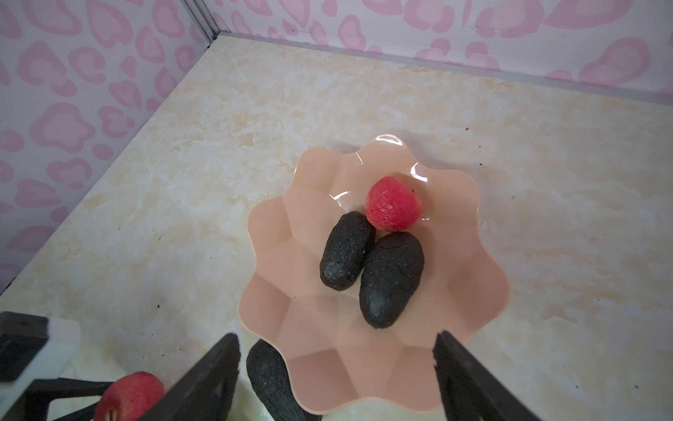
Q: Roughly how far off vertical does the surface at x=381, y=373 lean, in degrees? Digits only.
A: 46
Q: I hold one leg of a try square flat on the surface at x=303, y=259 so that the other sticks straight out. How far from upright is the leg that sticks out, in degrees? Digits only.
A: 27
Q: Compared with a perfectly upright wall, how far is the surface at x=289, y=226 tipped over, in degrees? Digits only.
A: 43
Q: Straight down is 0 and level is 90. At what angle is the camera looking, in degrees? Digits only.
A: 27
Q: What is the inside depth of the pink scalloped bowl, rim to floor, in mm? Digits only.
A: 60
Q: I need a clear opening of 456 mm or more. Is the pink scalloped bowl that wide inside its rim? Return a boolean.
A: False
